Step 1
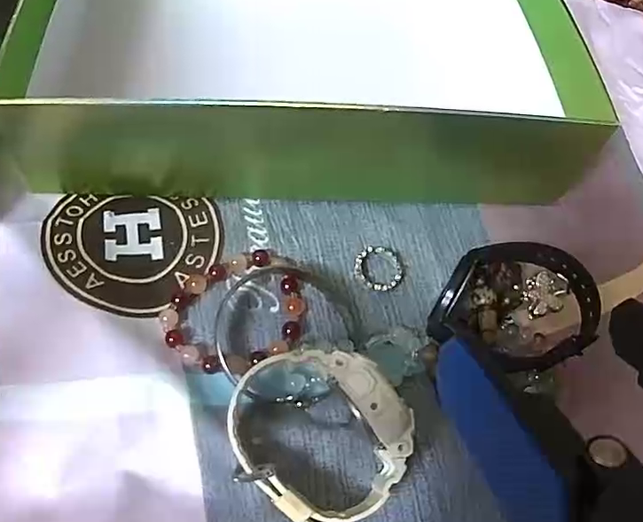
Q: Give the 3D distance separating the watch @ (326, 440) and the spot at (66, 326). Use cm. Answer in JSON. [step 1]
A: {"answer_cm": 11.8}
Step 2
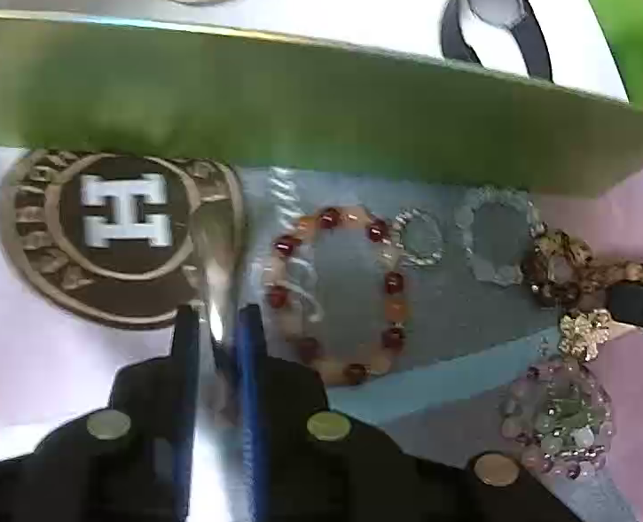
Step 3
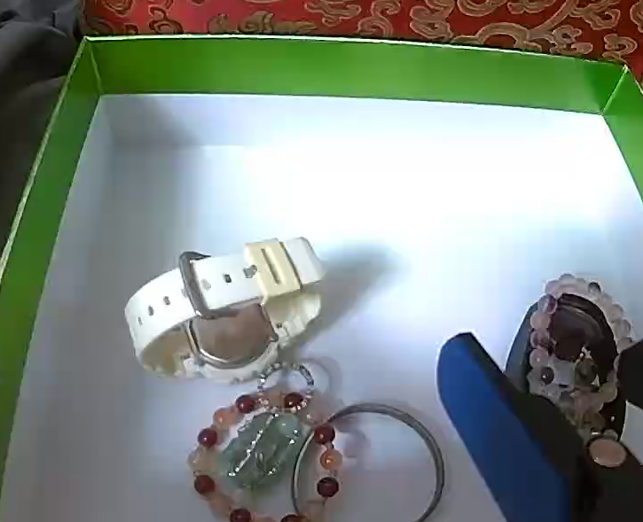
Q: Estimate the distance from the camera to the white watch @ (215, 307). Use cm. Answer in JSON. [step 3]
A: {"answer_cm": 17.2}
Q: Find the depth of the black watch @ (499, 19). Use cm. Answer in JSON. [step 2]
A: {"answer_cm": 25.1}
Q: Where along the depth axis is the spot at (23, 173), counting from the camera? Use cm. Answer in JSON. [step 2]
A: {"answer_cm": 16.0}
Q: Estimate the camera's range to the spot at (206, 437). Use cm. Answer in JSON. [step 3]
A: {"answer_cm": 20.1}
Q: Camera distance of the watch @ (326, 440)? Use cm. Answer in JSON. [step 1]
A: {"answer_cm": 21.5}
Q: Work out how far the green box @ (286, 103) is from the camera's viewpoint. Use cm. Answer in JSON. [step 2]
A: {"answer_cm": 15.4}
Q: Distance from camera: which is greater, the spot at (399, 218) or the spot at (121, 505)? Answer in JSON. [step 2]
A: {"answer": "spot at (399, 218)"}
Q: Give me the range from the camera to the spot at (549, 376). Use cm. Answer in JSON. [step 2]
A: {"answer_cm": 20.7}
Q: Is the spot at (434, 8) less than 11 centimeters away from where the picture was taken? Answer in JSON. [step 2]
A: {"answer": false}
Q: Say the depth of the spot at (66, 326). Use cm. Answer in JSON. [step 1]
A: {"answer_cm": 21.1}
